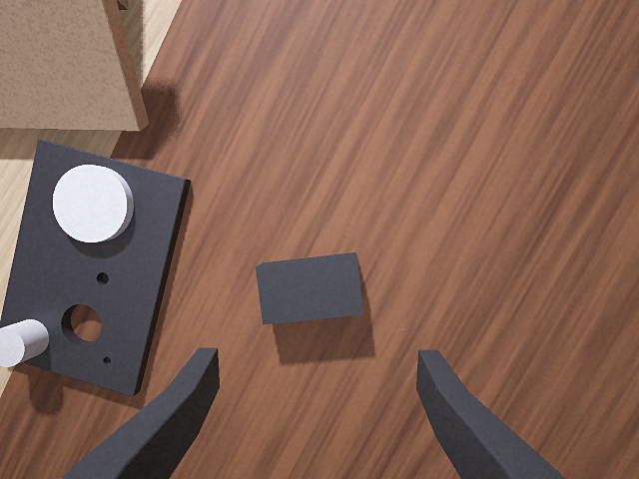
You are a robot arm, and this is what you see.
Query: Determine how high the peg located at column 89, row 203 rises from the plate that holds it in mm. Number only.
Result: 7
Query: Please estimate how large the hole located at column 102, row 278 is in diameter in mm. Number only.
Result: 8
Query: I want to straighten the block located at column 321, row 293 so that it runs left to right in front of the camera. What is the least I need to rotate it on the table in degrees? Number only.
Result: 7
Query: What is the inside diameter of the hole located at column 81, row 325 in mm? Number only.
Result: 26
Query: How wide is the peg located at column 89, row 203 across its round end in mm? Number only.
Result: 45
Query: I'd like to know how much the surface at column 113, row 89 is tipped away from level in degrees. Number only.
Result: 33
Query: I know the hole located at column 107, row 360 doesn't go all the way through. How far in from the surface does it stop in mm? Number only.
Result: 3
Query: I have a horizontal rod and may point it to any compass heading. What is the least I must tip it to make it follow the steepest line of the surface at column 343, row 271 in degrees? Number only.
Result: 0
